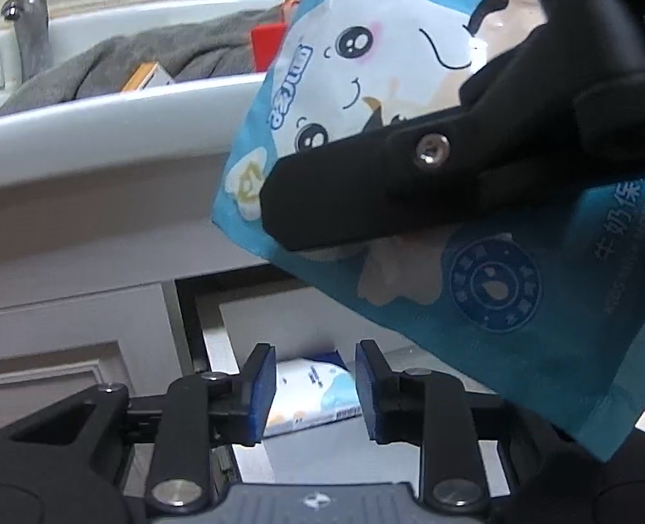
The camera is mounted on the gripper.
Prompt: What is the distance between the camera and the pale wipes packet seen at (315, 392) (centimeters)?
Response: 39.9 cm

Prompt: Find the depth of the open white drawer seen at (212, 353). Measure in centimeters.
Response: 33.2 cm

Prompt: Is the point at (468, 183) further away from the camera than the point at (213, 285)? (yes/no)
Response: No

